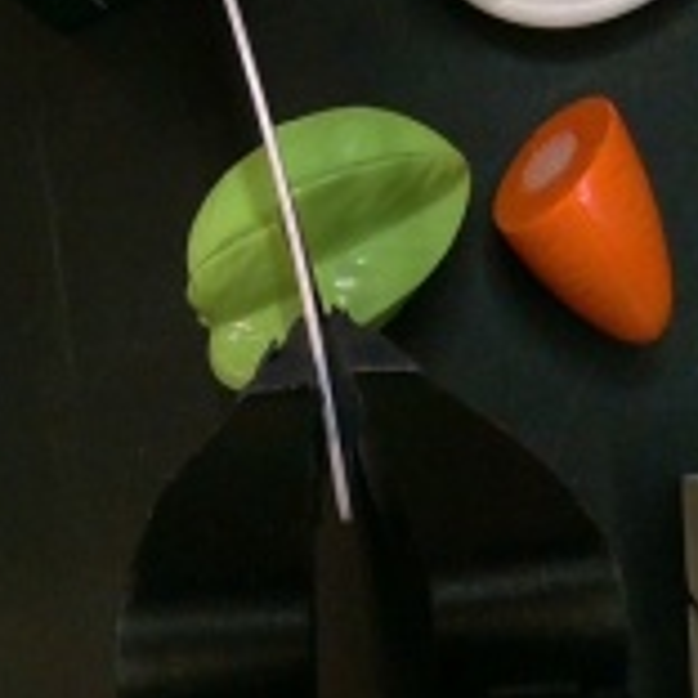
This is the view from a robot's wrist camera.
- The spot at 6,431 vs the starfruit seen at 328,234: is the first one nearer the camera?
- Nope.
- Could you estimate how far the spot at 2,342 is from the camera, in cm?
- Estimated at 24.7 centimeters.
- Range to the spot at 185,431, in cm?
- The depth is 22.4 centimeters.
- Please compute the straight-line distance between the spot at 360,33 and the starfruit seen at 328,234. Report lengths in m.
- I get 0.067 meters.
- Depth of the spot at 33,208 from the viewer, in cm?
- The depth is 24.7 centimeters.
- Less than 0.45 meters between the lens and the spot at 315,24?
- Yep.
